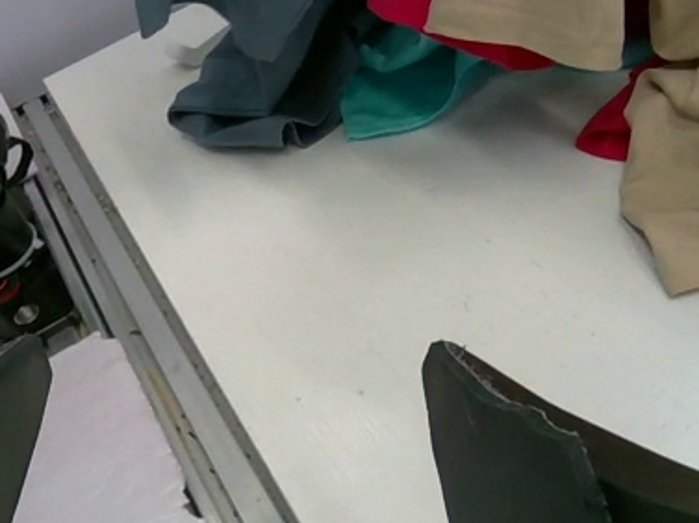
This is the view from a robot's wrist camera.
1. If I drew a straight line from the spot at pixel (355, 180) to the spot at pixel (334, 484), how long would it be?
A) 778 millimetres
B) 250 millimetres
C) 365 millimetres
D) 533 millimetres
B
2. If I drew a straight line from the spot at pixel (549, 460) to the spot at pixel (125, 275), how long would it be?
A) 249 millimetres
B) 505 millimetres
B
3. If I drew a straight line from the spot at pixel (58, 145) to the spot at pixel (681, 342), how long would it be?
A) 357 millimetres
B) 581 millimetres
B
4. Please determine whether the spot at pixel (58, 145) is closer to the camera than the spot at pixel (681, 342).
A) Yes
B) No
B
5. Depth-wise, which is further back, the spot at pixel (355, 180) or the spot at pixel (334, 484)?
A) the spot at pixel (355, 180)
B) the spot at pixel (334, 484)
A
